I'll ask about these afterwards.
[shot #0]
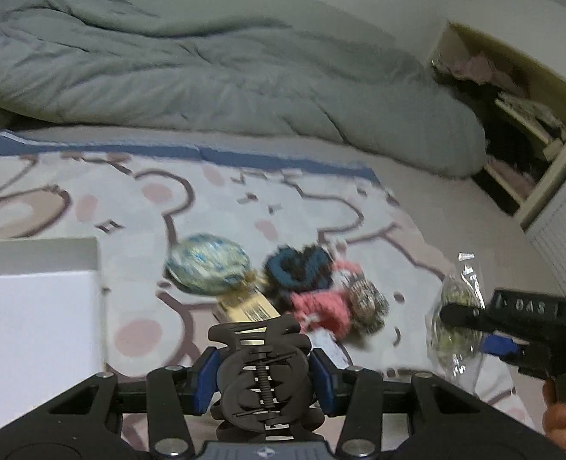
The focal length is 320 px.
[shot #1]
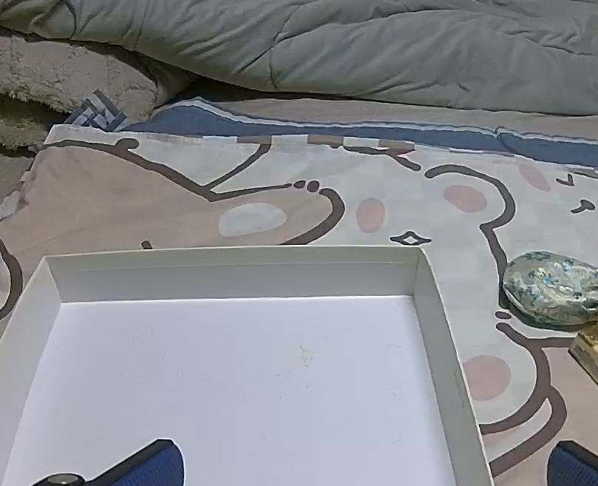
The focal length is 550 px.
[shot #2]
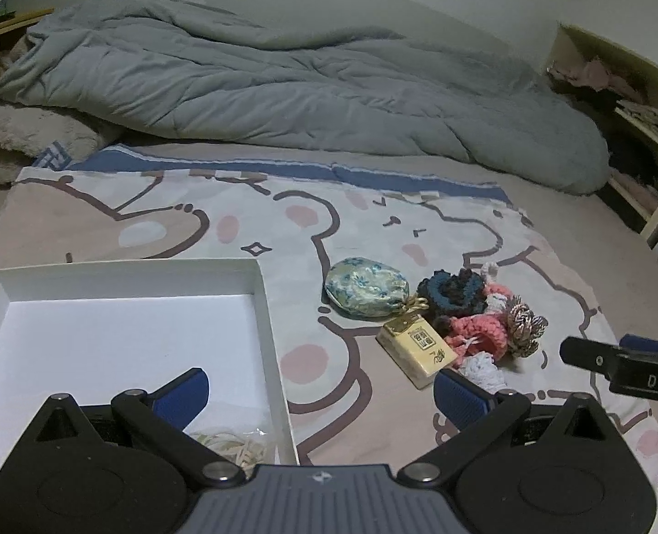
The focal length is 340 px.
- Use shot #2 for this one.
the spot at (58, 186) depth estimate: 37.9cm.
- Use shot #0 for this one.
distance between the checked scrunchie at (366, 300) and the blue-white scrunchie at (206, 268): 17.2cm.
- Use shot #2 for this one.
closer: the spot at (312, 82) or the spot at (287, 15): The spot at (312, 82).
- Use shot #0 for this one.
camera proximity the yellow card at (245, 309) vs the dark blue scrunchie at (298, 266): The yellow card.
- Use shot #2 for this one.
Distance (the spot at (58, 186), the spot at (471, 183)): 79.4cm.
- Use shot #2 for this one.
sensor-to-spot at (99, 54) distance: 44.5cm.
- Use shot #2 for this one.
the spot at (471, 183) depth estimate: 71.3cm.
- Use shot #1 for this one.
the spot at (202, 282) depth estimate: 44.0cm.
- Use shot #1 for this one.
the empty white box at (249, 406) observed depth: 36.5cm.
